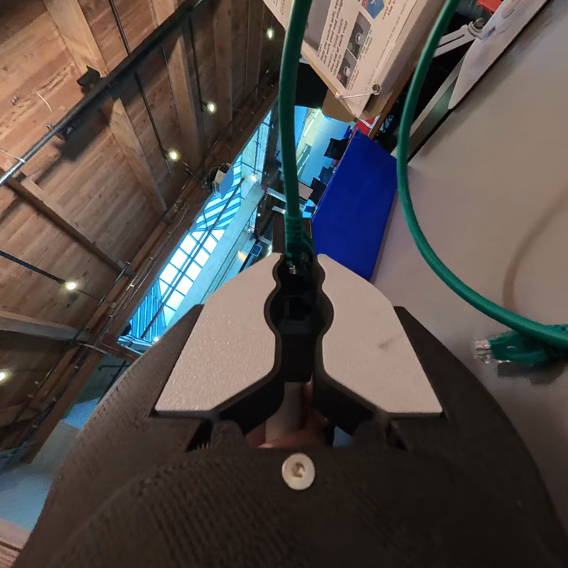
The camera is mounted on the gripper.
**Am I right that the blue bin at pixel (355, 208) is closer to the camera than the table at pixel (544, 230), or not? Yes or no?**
No

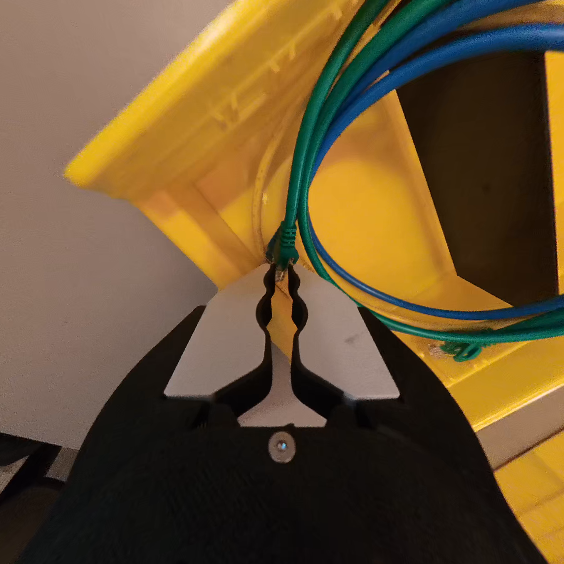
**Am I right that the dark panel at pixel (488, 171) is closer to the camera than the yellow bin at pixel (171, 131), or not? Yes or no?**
No

